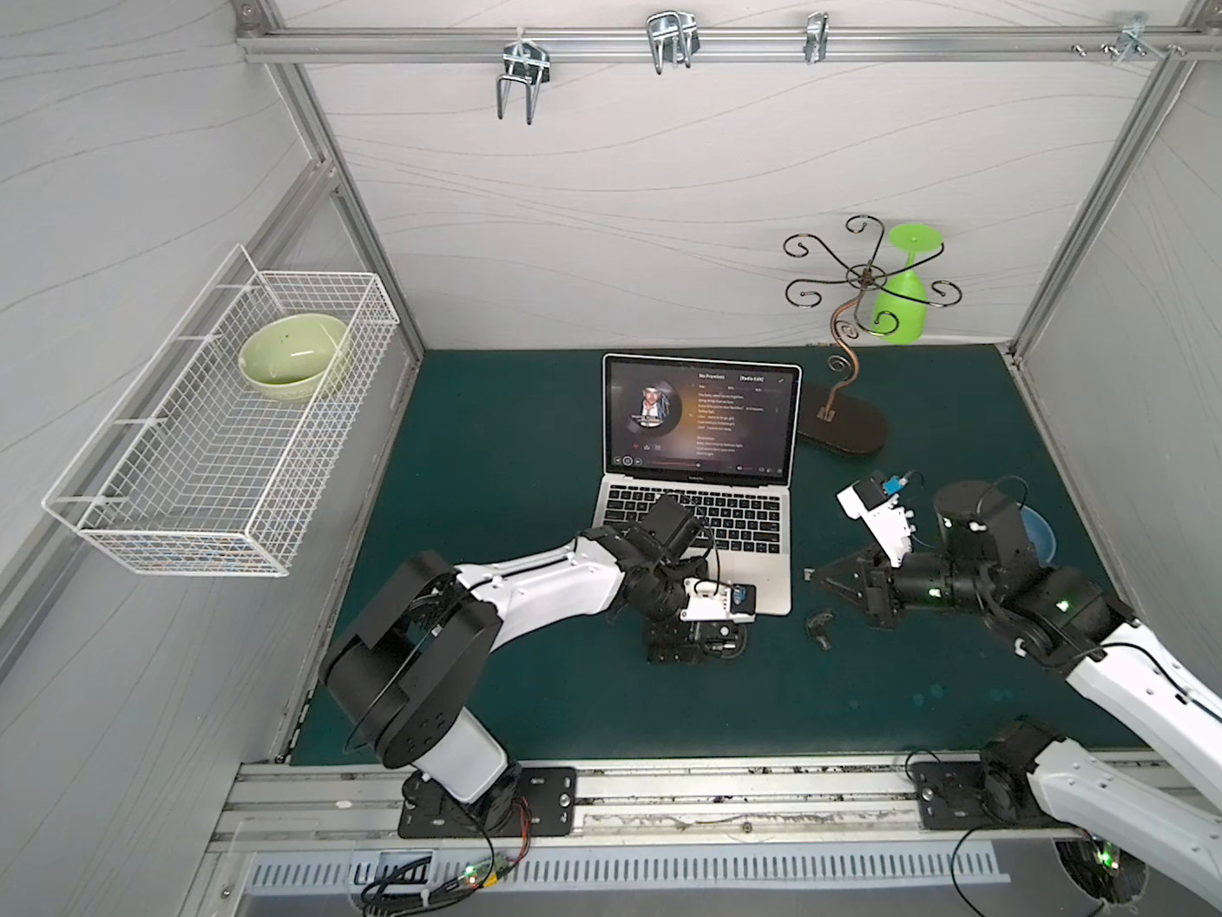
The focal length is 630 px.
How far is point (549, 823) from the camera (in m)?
0.74
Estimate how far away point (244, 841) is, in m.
0.73
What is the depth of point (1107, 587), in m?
0.94
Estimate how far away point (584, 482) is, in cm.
103.5
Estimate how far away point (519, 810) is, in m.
0.74
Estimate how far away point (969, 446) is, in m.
1.10
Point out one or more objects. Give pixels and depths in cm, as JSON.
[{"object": "black mouse battery cover", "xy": [817, 623], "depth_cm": 89.5}, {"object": "aluminium base rail", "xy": [850, 803], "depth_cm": 76.6}, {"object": "green plastic goblet", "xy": [903, 299], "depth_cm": 85.8}, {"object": "brown copper cup holder stand", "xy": [859, 288], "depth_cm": 88.4}, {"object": "white wire basket", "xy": [274, 372], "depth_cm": 72.0}, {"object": "white slotted cable duct", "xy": [734, 867], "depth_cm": 71.7}]
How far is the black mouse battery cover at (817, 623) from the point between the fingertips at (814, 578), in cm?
21.5
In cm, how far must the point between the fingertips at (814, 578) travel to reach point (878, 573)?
11.0
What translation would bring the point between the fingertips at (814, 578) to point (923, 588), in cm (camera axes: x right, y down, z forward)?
9.0, -1.6, -9.4
